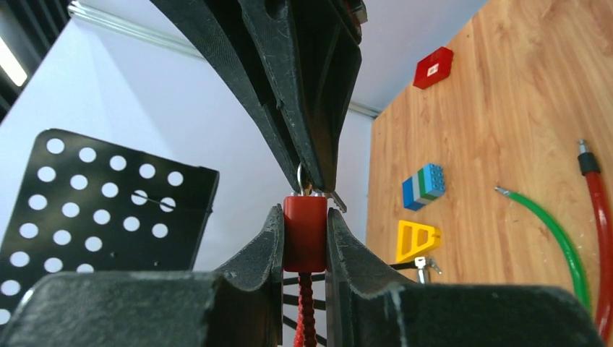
In this picture, how far from the camera is point <466, 154> (centimeters)?
=> Depth: 58.7 centimeters.
In this picture, how far from the camera is point <228, 176> (centimeters)?
=> Depth: 84.7 centimeters.
In this picture, how far from the camera is point <518, 54> (centimeters)?
=> Depth: 52.9 centimeters.
In this picture, how far from the camera is point <437, 144> (centimeters)?
=> Depth: 68.1 centimeters.
In this picture, how far from the camera is point <335, 284> (centimeters)?
=> Depth: 7.4 centimeters.
In this picture, how far from the camera is point <322, 45> (centimeters)?
=> Depth: 14.2 centimeters.
Depth to point <310, 173>, please. (Unit: centimeters)
=> Looks like 13.8 centimeters.
